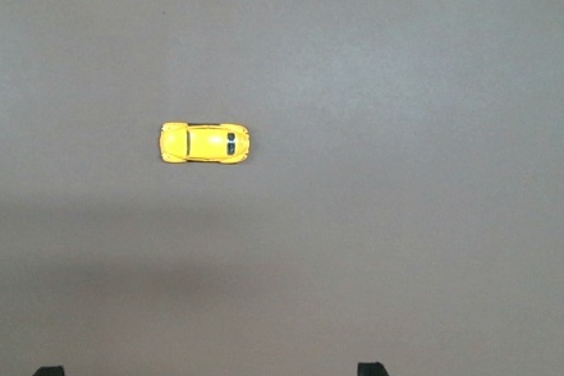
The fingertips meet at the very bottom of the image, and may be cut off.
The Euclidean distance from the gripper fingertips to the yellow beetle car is 41.2 centimetres.
